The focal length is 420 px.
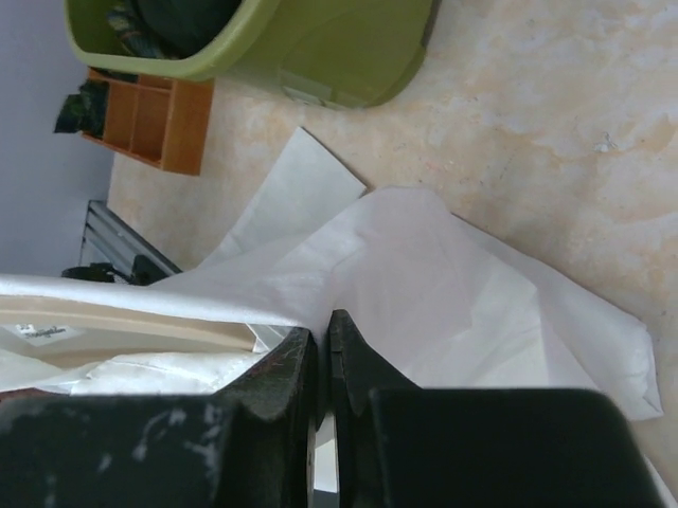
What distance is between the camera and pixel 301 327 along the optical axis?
0.117 m

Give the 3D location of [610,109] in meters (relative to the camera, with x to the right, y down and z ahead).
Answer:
(0.160, -0.087, 0.241)

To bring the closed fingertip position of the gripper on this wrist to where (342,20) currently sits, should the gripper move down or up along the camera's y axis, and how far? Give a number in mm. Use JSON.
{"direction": "up", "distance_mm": 153}

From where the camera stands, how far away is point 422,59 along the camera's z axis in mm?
313

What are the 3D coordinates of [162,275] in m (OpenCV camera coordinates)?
(-0.241, 0.025, 0.567)

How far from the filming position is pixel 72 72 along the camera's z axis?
0.628 metres

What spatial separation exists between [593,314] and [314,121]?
0.279 m

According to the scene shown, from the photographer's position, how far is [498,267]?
0.272 m

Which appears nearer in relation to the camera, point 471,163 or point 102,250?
point 471,163

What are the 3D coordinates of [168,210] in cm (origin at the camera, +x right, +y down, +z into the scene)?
(-23.1, -6.5, 56.2)

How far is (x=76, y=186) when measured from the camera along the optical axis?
70.1 centimetres

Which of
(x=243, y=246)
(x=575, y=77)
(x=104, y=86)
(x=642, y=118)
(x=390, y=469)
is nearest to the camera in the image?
(x=390, y=469)

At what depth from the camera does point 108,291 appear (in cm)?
14.7

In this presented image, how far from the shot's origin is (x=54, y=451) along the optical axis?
31mm

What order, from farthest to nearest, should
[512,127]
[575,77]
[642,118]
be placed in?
1. [512,127]
2. [575,77]
3. [642,118]

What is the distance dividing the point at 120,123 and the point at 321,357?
23.26 inches

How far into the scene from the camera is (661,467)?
0.229 m

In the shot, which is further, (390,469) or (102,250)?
(102,250)

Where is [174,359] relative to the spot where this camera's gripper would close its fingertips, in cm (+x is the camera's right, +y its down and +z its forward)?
(-6.7, 2.3, 2.8)

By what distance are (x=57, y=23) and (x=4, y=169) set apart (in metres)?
0.229

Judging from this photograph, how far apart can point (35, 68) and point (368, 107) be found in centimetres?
55.2

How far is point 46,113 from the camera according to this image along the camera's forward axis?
625 millimetres

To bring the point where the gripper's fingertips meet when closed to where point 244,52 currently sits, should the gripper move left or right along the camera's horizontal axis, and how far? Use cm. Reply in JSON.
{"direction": "left", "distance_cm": 4.3}

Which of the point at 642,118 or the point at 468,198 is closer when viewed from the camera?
the point at 642,118

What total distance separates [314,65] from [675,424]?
0.946ft

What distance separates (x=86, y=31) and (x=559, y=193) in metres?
0.378

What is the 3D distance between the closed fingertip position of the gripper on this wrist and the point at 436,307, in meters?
0.110
